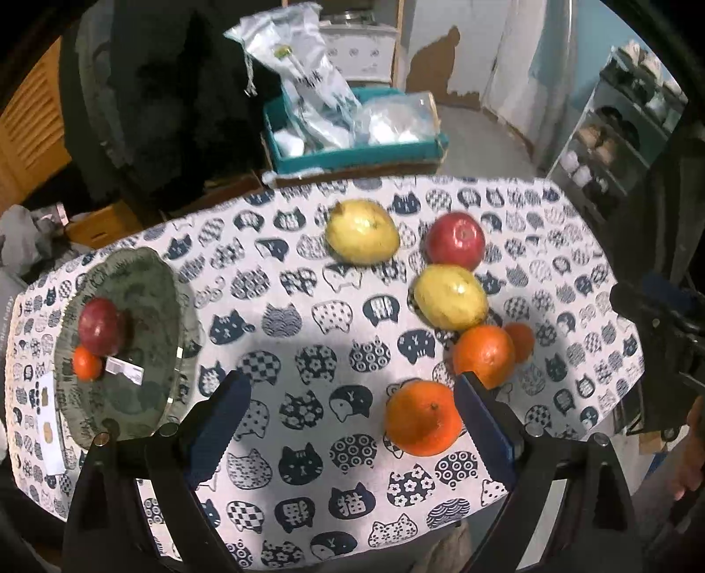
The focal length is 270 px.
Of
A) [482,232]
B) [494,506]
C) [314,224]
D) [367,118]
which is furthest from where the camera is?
[367,118]

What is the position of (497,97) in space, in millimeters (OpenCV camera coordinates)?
(965, -1312, 1214)

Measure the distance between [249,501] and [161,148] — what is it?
1.902 feet

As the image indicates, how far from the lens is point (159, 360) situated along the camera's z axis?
239 mm

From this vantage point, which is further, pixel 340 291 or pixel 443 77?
pixel 443 77

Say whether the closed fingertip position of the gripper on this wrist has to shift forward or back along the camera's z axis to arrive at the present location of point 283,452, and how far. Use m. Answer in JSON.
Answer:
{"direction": "forward", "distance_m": 0.062}

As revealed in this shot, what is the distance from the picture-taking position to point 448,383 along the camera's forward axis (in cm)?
25.1

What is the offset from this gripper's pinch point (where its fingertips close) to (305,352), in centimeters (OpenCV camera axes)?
(-4.2, 1.7, 11.7)

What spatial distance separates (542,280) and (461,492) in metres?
0.301

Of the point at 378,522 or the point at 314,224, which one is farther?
the point at 314,224

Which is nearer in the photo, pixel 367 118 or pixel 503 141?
pixel 367 118

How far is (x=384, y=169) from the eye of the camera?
48.7 centimetres

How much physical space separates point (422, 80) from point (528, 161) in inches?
30.88

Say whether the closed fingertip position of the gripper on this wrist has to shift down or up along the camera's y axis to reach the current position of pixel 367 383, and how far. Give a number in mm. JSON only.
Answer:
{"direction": "down", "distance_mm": 46}

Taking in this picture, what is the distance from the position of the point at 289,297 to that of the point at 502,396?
247mm

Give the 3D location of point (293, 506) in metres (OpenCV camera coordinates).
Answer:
(-0.046, 0.170, 0.169)

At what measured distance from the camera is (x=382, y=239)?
0.857 feet

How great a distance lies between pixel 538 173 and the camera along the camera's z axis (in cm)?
109.4

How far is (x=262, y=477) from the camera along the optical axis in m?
0.179

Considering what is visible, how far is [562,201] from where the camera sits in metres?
0.362

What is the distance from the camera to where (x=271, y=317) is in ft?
0.832

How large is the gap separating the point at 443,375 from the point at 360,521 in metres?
0.163

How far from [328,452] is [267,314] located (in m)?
0.141

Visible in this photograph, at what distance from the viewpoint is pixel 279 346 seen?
0.243 meters

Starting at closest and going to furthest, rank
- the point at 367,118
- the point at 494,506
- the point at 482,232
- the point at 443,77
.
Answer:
the point at 494,506, the point at 482,232, the point at 367,118, the point at 443,77

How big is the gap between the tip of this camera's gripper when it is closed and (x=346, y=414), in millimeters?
120

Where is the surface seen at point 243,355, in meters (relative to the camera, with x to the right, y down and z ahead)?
(-0.098, 0.053, 0.231)
